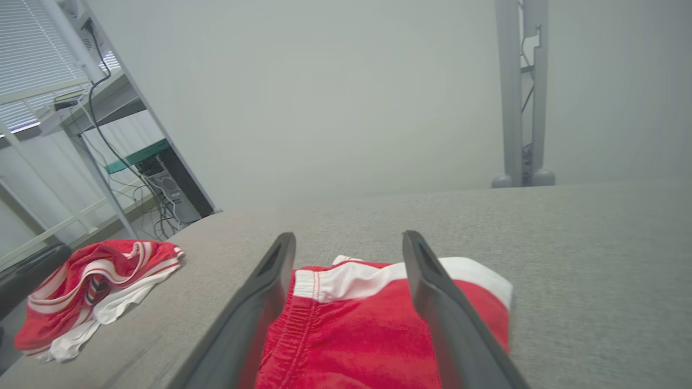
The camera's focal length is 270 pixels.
Q1. I'd like to know which is nearer the camera: the spot at (69,271) or the spot at (283,125). Tell me briefly.
A1. The spot at (69,271) is closest.

Q2. Looking at this photo, what's the depth of the spot at (417,342) (centimetres)? Tell me briefly.
A2. Roughly 13.9 cm from the viewpoint.

Q3. between the spot at (180,155) and the spot at (155,329) which is further from camera
Tell me briefly.
A3. The spot at (180,155) is farther.

Q4. the spot at (403,126) vs the spot at (156,174), which is further away
Tell me briefly.
A4. The spot at (156,174) is further away.

